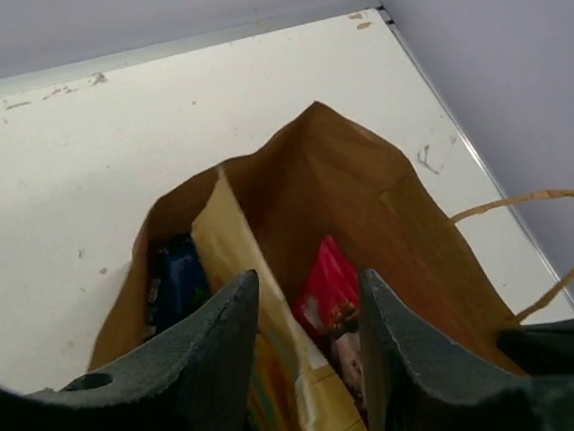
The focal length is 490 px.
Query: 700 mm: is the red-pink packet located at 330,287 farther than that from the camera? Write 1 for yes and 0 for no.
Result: 0
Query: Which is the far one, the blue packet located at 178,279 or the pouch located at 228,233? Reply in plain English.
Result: The blue packet is more distant.
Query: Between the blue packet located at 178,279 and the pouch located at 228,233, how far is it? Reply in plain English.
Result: About 115 mm, straight-line.
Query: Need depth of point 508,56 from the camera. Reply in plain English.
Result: 678 mm from the camera.
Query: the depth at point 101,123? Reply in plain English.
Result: Close to 535 mm.
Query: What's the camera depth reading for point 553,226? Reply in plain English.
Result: Depth: 733 mm.
